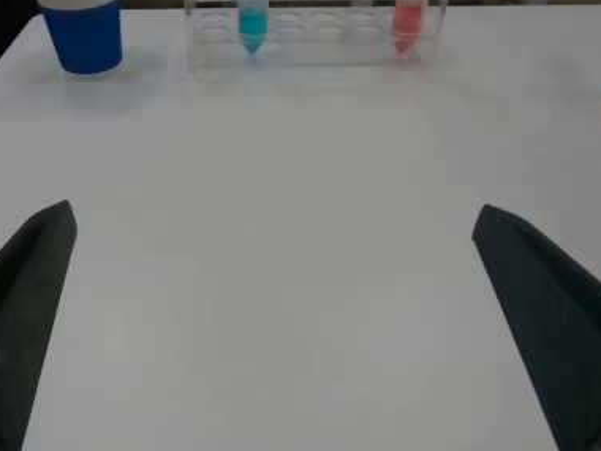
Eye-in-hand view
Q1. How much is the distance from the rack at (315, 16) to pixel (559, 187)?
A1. 0.277 m

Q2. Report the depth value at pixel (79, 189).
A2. 0.346 m

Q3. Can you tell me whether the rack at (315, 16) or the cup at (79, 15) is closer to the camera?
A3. the cup

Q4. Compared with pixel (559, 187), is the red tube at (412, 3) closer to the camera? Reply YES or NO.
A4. NO

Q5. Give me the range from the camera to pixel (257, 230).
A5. 0.330 m

